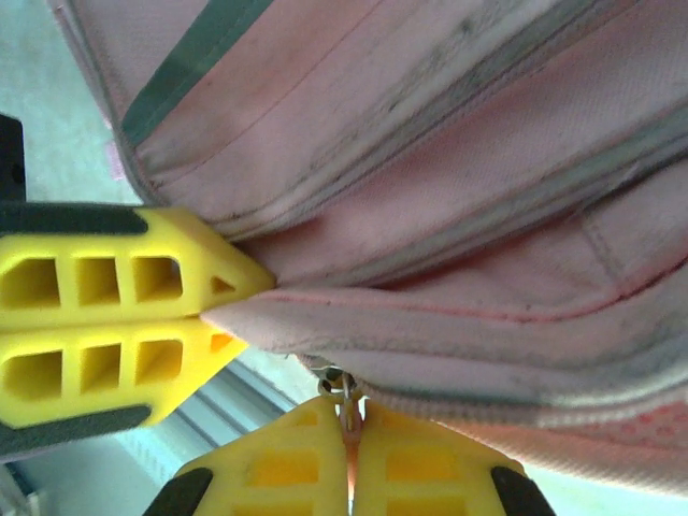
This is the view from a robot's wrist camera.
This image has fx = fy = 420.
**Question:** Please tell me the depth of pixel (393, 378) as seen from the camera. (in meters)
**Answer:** Around 0.077 meters.

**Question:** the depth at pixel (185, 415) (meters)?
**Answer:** Looks like 0.305 meters.

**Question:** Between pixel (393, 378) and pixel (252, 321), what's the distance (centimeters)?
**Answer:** My estimate is 3.6 centimeters.

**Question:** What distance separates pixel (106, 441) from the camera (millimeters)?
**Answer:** Estimated at 398 millimeters.

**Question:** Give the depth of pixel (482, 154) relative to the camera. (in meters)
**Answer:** Pixel (482, 154) sits about 0.087 meters away.

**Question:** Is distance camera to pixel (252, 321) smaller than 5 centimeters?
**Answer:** no

